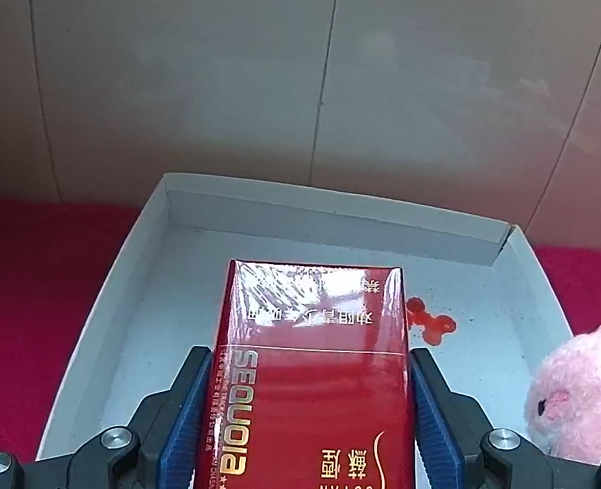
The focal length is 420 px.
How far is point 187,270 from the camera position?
0.260 m

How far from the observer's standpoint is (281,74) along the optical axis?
25.0cm

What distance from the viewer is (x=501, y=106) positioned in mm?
264

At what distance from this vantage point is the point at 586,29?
22.1 centimetres

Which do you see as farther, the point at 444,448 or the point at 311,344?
the point at 311,344

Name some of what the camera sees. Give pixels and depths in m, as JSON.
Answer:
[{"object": "white tray", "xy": [329, 221], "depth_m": 0.286}, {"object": "red carton", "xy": [308, 428], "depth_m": 0.092}, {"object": "plush toy", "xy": [597, 400], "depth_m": 0.097}]

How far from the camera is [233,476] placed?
0.278 ft

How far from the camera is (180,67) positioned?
0.243 meters

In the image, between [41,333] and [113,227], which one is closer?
[41,333]

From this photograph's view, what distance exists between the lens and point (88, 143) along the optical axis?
10.68 inches

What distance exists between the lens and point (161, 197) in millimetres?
259

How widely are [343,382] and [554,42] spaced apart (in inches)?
10.76

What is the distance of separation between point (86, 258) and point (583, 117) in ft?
1.242

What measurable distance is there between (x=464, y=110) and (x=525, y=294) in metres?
0.133

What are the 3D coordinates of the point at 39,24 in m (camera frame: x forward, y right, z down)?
(0.211, -0.171, -0.145)

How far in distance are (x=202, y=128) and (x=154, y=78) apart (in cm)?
4.8

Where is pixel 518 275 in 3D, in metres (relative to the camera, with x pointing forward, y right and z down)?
(0.269, 0.153, 0.021)

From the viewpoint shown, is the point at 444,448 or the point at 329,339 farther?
the point at 329,339
